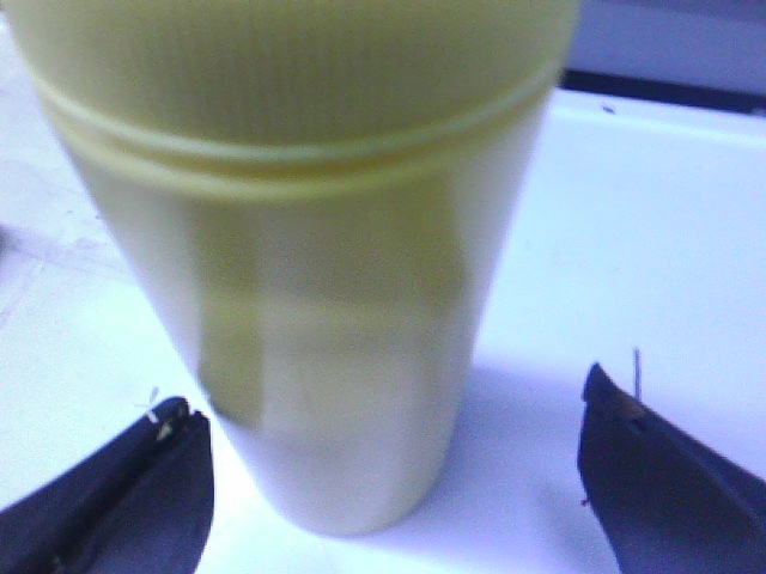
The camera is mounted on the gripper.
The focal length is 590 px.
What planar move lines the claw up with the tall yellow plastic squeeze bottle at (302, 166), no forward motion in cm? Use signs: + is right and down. -1.1, -5.9
